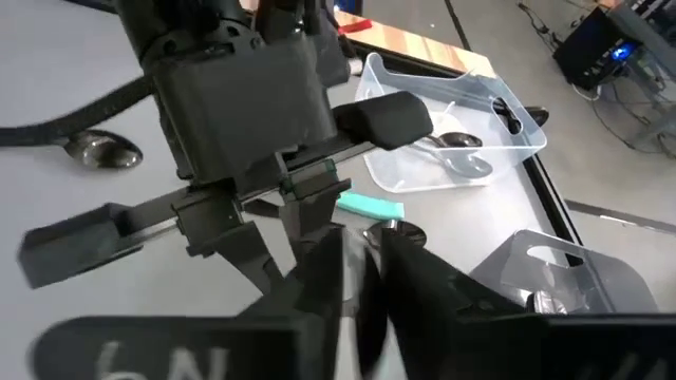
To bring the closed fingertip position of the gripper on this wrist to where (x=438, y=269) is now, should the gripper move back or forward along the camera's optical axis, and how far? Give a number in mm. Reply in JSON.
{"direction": "back", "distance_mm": 31}

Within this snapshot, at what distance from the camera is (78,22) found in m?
0.37

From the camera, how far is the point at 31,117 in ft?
0.94

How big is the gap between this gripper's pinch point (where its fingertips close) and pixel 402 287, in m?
0.03

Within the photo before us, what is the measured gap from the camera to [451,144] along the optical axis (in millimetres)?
430

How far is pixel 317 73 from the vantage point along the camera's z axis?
0.346ft

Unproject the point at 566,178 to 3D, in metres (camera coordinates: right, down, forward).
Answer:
(1.421, -0.049, 2.092)

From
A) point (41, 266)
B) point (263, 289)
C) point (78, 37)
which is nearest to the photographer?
point (41, 266)

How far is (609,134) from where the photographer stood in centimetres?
263.8

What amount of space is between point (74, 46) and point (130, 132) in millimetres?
128

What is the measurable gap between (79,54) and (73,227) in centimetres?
30.7

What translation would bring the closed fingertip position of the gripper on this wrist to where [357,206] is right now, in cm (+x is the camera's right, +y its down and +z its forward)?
(1.0, 0.0, 22.4)

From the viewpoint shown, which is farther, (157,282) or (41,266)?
(157,282)

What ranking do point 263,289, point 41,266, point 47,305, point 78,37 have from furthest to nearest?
point 78,37 > point 47,305 > point 263,289 > point 41,266

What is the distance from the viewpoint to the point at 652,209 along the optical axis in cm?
220.4

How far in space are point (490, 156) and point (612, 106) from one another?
3453 millimetres

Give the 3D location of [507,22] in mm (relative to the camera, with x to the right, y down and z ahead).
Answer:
(1694, -1622, 3353)

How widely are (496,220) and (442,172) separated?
3.30 inches

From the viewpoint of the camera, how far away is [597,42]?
2783mm

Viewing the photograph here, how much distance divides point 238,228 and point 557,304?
33.2 cm

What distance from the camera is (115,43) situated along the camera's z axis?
1.202ft

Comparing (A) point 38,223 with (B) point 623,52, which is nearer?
(A) point 38,223

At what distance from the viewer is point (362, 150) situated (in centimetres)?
18.5

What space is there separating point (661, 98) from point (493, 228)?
3.73 metres

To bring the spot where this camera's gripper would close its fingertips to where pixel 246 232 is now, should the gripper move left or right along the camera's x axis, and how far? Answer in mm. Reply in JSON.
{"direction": "left", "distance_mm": 49}

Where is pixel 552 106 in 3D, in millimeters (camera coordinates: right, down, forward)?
(1664, -620, 2605)

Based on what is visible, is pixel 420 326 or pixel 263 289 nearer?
pixel 420 326
